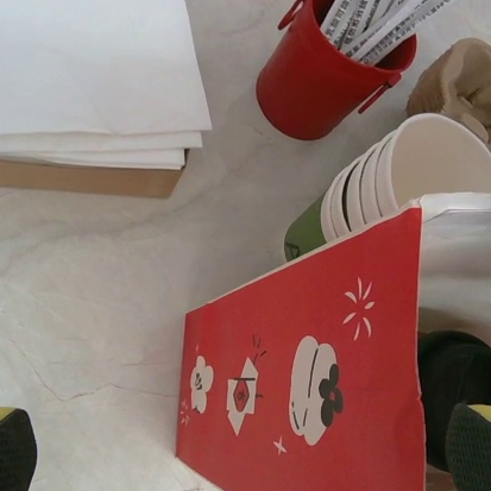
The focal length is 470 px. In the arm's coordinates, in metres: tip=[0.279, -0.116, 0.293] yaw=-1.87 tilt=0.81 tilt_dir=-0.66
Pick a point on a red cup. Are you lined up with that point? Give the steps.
Red cup: at (310, 86)
Where the gripper would land if lowered straight down: (107, 406)
Offset right in the picture ≈ 0.137 m
Offset up in the picture ≈ 0.248 m
Picture right, in the arm's axes = (cos(yaw), sin(yaw)) = (cos(-1.87), sin(-1.87)) = (-0.295, -0.956)
Picture up, in the arm's axes = (-sin(yaw), cos(yaw)) = (0.956, -0.295)
Move = offset right × picture right + offset up × picture up = 0.137 × (-0.295, -0.956) + 0.248 × (0.956, -0.295) = (0.197, -0.204) m
New position = tip + move = (0.279, -0.116) + (0.197, -0.204) = (0.476, -0.320) m
Length of the move = √(0.197² + (-0.204)²) = 0.284 m
Lined up (within 0.02 m)? 0.284 ≥ 0.02, so no
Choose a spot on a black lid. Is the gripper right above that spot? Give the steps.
Black lid: at (461, 371)
Where the gripper would land if lowered straight down: (107, 406)
Offset right in the picture ≈ 0.199 m
Offset up in the picture ≈ 0.019 m
Picture right, in the arm's axes = (cos(yaw), sin(yaw)) = (cos(-1.87), sin(-1.87)) = (-0.295, -0.956)
Picture up, in the arm's axes = (-sin(yaw), cos(yaw)) = (0.956, -0.295)
Move = offset right × picture right + offset up × picture up = 0.199 × (-0.295, -0.956) + 0.019 × (0.956, -0.295) = (-0.041, -0.196) m
New position = tip + move = (0.279, -0.116) + (-0.041, -0.196) = (0.238, -0.312) m
Length of the move = √((-0.041)² + (-0.196)²) = 0.200 m
Lined up (within 0.02 m)? 0.200 ≥ 0.02, so no
